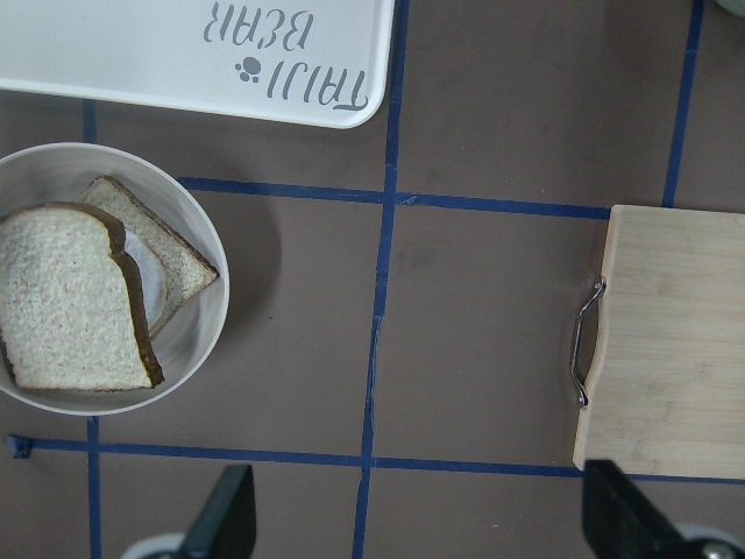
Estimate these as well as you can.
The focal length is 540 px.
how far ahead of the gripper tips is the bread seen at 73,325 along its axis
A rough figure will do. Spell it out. two hundred five millimetres
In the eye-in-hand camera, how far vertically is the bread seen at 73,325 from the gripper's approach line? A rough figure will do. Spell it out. up four millimetres
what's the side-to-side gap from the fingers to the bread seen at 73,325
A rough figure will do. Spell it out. left two hundred fifteen millimetres
